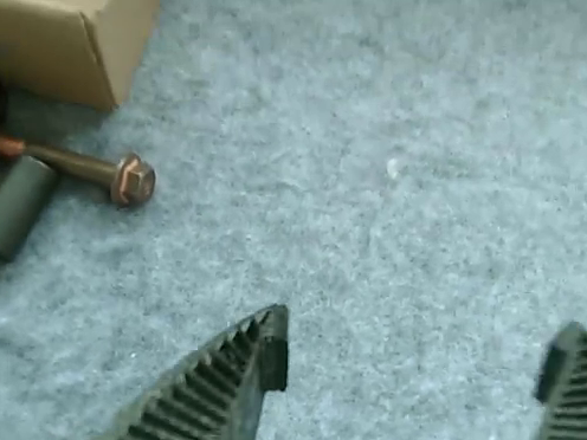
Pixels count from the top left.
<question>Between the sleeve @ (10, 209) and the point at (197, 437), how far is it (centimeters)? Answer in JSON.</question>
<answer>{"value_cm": 13.6}</answer>
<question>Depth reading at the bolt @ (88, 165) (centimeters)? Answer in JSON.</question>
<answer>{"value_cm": 20.1}</answer>
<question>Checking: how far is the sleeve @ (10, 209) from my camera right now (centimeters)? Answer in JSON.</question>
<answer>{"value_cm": 18.9}</answer>
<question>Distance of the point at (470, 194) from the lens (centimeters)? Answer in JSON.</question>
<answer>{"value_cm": 22.4}</answer>
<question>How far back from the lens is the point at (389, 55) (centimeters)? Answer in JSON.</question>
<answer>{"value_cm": 24.5}</answer>
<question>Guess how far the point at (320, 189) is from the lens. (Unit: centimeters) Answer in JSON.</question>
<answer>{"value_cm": 21.8}</answer>
